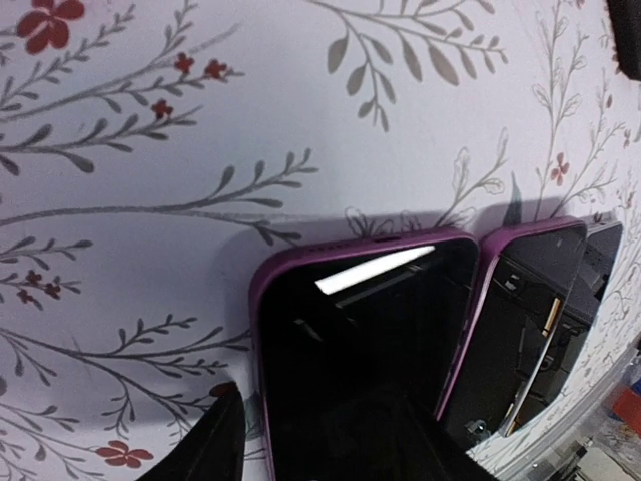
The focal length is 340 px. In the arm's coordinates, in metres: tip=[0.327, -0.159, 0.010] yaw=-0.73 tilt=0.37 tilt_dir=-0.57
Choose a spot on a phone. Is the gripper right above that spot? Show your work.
Phone: at (359, 316)
Where the gripper would land: (316, 404)
Gap right in the image ≈ 0.012 m
Gap up in the image ≈ 0.031 m
Image right, in the arm's axes = (cos(yaw), sin(yaw)) = (cos(-0.73), sin(-0.73)) = (0.745, -0.667)
Image up, in the arm's axes = (-sin(yaw), cos(yaw)) = (0.667, 0.745)
Move = gap right · image right + gap up · image up = 0.012 · (0.745, -0.667) + 0.031 · (0.667, 0.745) = (0.030, 0.015) m
Target = tip + move = (0.327, -0.159) + (0.030, 0.015) = (0.357, -0.144) m
Length of the move = √(0.030² + 0.015²) = 0.034 m
Lined up (within 0.02 m)? 0.034 ≥ 0.02, so no
